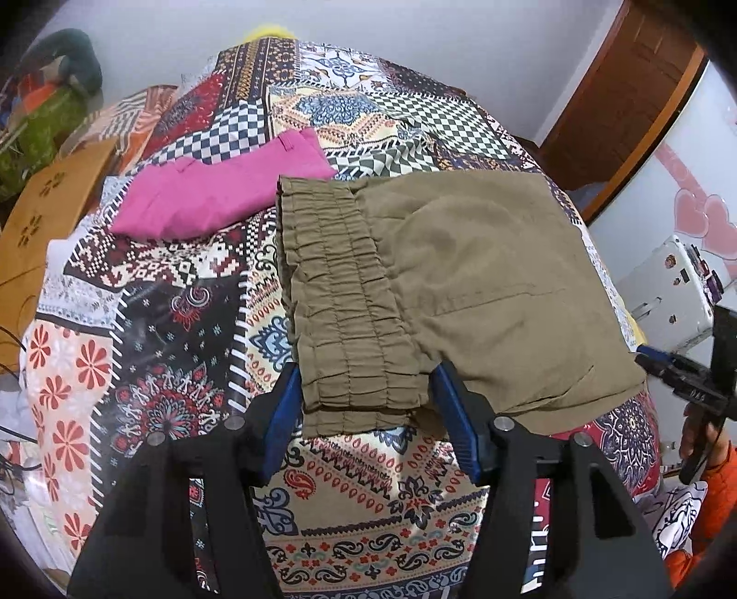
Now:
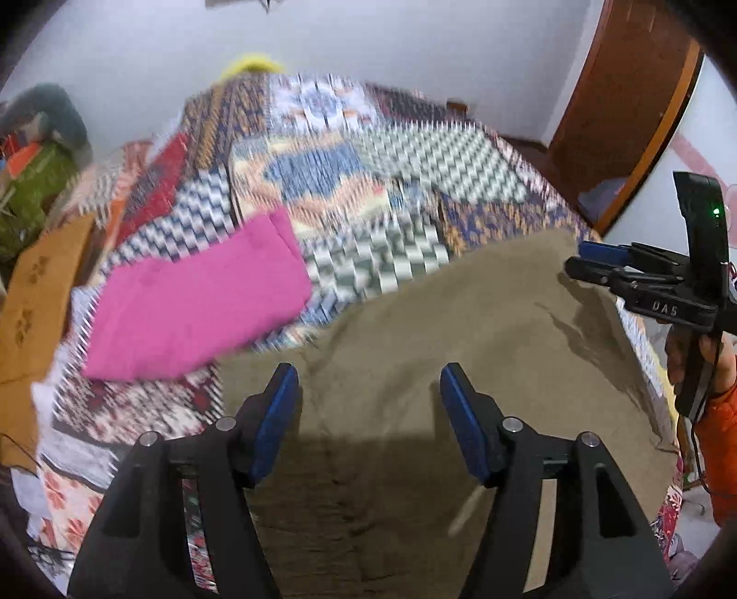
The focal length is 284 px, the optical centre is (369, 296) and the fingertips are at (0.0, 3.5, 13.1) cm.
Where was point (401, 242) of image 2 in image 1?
[406, 156]
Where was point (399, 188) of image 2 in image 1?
[405, 127]
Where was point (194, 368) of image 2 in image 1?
[224, 224]
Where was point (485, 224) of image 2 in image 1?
[471, 164]
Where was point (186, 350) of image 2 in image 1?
[218, 212]
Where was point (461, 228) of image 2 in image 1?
[451, 162]
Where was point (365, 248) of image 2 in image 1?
[377, 157]
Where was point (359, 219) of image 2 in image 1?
[372, 141]
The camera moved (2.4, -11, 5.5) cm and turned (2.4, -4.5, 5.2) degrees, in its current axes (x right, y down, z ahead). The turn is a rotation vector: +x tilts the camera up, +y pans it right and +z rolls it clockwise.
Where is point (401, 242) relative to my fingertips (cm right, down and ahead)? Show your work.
Match in image 1: (406, 156)
Lens distortion: too large to triangulate
Depth by eye ≈ 25.9 cm
Right of the camera ≈ 2.9 cm
Down from the camera ≈ -5.1 cm
Offset = (right, down, depth) − fingertips = (2.9, -5.1, 25.9) − (0.0, 3.5, 13.1) = (2.9, -8.6, 12.8) cm
Between the fingers? no
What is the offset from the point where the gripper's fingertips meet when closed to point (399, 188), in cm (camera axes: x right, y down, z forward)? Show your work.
Match in image 1: (405, 127)
Lens distortion: too large to triangulate
Depth by eye ≈ 29.5 cm
Right of the camera ≈ 3.3 cm
Down from the camera ≈ -11.9 cm
Offset = (right, down, depth) − fingertips = (3.3, -11.9, 29.5) − (0.0, 3.5, 13.1) = (3.3, -15.4, 16.4) cm
Between the fingers? no
